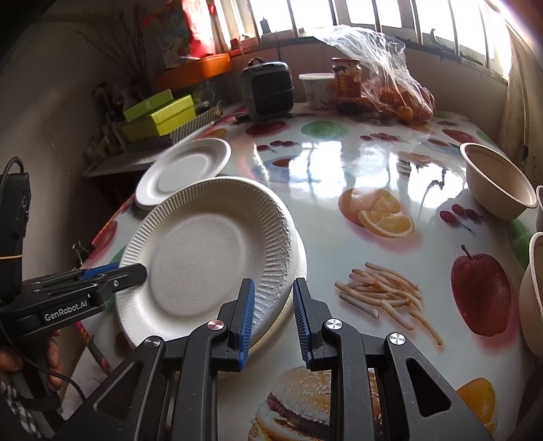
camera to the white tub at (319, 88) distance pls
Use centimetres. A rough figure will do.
40 centimetres.
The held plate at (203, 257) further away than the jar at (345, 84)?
No.
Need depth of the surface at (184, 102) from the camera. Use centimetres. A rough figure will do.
49 centimetres.
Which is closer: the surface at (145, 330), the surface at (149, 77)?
The surface at (145, 330).
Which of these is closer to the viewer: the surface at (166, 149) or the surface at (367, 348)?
The surface at (367, 348).
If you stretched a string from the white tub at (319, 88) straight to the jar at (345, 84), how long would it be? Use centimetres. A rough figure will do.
8 centimetres.
